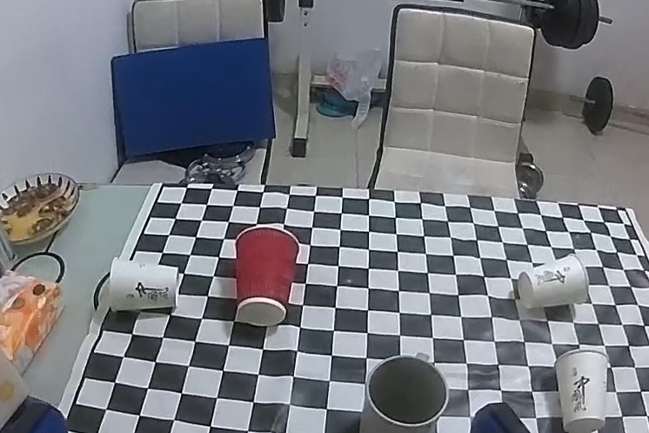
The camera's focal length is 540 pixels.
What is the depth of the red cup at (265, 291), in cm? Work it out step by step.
Physical span ≈ 13.6 cm
Edge pixels: (264, 327), (268, 225)
Apparent span = sqrt((268 - 264)^2 + (327 - 225)^2) = 102 px
Depth = focal length * physical span / apparent span = 540 * 13.6 / 102 = 72.0 cm
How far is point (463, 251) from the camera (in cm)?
79.6
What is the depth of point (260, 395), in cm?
63.8
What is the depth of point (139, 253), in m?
0.821
